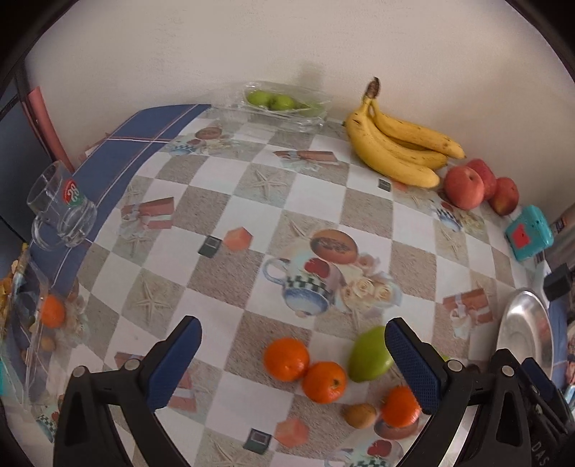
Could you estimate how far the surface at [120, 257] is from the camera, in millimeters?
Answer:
That's 213 mm.
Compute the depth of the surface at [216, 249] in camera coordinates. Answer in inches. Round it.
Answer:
Its depth is about 9 in.
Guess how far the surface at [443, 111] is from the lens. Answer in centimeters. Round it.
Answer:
The surface at [443, 111] sits about 27 cm away.
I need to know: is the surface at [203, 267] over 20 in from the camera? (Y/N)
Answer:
N
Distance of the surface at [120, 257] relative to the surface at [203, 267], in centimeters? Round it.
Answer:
About 12 cm, straight-line.
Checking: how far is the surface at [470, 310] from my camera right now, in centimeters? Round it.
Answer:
Looks like 20 cm.
